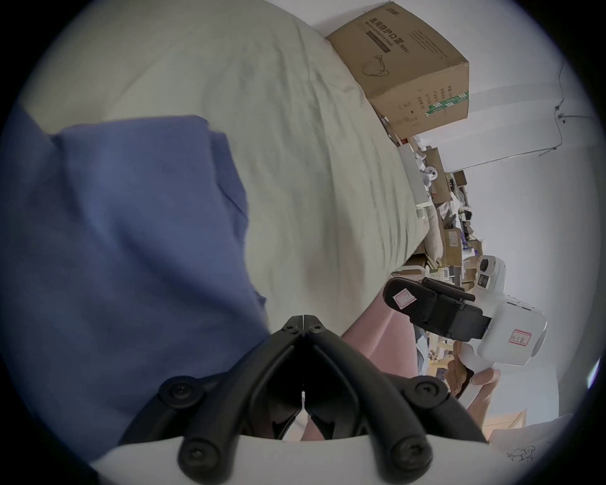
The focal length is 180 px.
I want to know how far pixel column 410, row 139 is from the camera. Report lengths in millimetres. That's 940 millimetres.
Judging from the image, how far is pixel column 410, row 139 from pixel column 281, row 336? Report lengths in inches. 53 inches
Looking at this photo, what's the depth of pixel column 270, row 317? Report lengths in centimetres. 12 centimetres.
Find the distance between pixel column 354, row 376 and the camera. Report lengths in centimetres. Close to 5 centimetres.
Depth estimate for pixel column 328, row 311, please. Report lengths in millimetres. It's roughly 168 millimetres from the lens.
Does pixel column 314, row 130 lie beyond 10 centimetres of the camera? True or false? true
